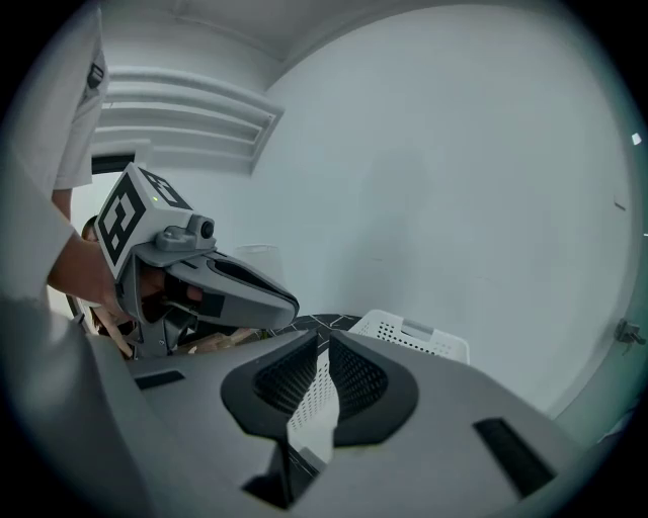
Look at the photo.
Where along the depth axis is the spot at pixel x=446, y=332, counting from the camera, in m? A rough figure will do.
approximately 0.48 m

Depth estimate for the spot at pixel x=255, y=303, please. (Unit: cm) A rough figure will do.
approximately 11 cm

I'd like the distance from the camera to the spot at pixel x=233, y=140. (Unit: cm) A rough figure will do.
approximately 106 cm

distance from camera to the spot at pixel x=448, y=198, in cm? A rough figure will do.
approximately 43 cm

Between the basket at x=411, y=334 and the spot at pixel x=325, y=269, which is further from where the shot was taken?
the spot at pixel x=325, y=269

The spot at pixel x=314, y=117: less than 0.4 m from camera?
no

